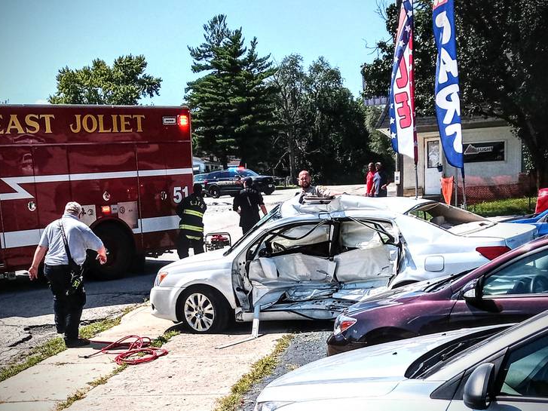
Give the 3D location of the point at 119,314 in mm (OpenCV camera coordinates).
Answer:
(-2395, 1682, 9072)

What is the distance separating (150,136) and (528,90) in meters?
10.8

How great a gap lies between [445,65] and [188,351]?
7.57 meters

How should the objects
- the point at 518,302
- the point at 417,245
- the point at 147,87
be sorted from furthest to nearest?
the point at 147,87 > the point at 417,245 > the point at 518,302

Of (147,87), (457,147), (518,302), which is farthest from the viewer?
(147,87)

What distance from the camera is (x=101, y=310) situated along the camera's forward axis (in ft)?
30.6

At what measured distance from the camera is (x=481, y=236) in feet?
21.3

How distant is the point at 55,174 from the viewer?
1087 cm

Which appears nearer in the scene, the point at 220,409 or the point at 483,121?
the point at 220,409

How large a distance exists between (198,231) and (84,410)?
246 inches

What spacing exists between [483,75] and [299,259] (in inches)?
493

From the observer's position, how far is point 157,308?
24.7ft

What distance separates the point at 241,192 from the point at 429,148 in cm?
1466

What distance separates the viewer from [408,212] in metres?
6.98

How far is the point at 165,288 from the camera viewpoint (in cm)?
747

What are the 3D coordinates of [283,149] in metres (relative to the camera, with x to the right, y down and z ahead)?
(0.97, -5.52, 58.04)

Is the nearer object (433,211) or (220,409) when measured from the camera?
(220,409)

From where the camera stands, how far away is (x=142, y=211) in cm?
1171

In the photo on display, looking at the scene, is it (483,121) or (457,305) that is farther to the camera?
(483,121)

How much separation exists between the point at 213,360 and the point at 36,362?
2.19m

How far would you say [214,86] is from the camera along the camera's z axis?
2082 inches

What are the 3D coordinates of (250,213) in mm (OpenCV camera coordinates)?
(-455, 161, 11396)

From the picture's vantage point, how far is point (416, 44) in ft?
61.6
